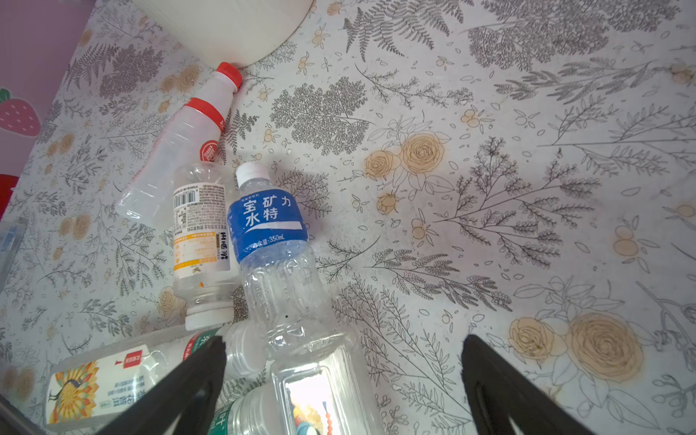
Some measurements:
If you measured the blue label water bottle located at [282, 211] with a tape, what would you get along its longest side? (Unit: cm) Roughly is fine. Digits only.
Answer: 16
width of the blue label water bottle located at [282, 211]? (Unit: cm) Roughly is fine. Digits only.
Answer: 6
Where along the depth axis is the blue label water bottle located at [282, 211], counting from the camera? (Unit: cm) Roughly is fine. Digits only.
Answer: 21
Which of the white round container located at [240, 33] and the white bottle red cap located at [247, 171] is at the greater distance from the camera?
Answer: white round container
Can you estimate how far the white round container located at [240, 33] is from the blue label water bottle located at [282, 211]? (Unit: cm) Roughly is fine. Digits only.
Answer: 23
